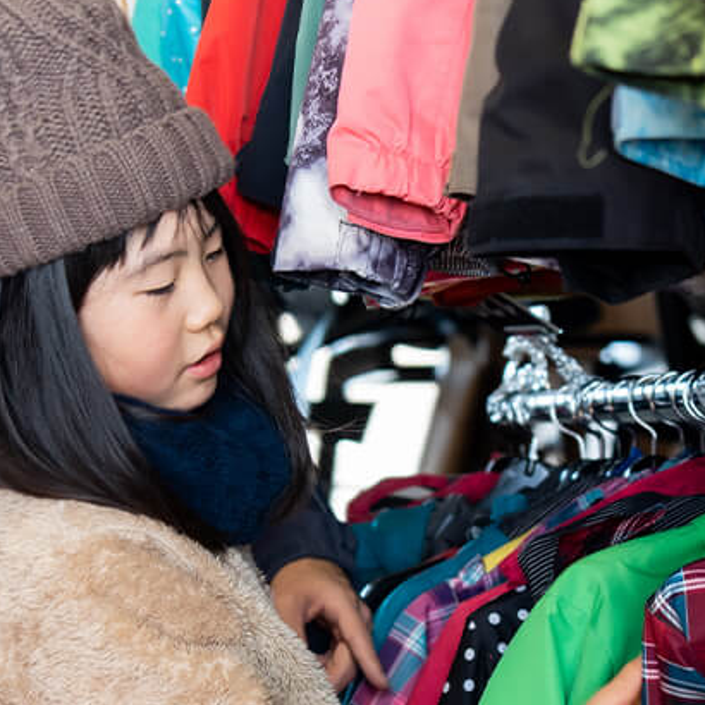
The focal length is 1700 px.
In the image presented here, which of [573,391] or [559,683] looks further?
[573,391]

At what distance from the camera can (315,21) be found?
1391 millimetres

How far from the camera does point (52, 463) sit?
1.28m

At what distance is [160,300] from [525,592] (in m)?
0.36

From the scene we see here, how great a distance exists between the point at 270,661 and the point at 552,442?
0.88 meters

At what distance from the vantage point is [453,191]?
40.6 inches

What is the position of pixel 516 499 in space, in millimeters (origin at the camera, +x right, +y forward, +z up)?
(167, 1737, -150)

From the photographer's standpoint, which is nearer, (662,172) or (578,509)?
(662,172)

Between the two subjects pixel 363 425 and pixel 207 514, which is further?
pixel 363 425

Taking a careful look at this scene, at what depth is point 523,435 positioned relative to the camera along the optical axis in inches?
87.7

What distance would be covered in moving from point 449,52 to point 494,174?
0.27m

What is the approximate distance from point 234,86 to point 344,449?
111cm

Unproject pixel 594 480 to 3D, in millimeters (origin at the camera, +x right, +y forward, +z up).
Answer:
(219, 1550, -116)

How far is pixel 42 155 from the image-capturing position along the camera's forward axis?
1265 millimetres

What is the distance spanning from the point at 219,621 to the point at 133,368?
221 mm

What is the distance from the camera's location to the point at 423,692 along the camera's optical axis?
1.32 m

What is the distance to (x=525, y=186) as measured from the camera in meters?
0.87

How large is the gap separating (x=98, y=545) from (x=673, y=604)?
0.42 metres

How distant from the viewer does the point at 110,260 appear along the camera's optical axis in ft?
4.29

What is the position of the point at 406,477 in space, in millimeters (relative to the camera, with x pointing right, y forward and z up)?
(73, 2289, -168)

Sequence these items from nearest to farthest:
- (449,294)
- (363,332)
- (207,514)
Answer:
1. (207,514)
2. (449,294)
3. (363,332)

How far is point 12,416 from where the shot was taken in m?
1.29

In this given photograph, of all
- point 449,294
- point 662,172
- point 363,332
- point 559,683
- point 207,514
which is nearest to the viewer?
point 662,172
